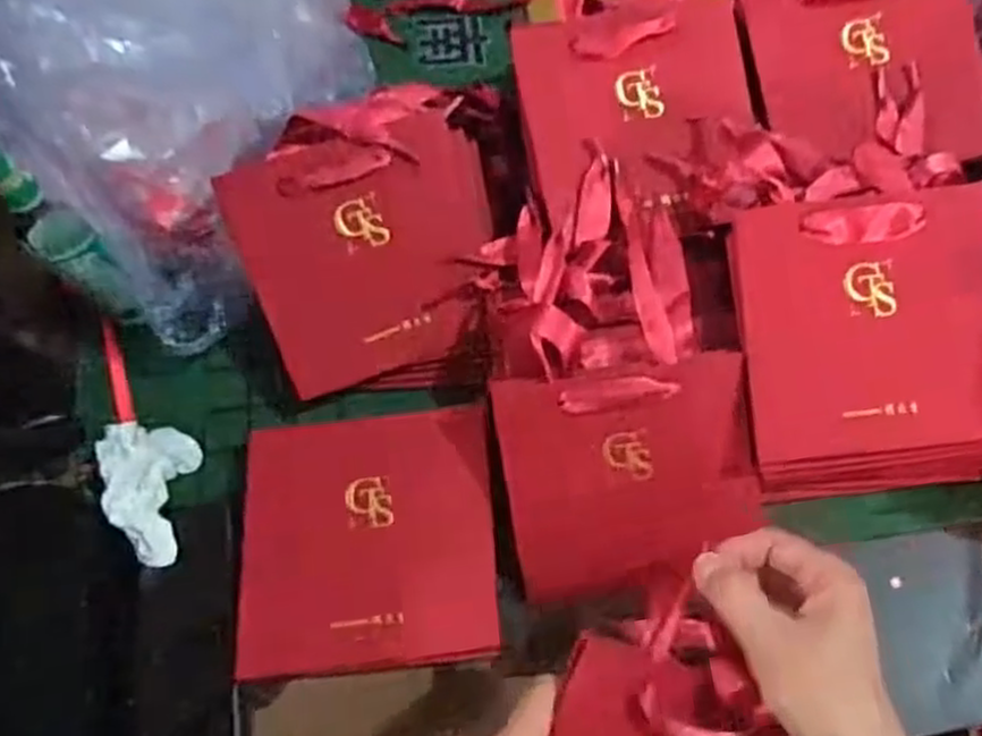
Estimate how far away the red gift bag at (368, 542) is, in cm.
46.8
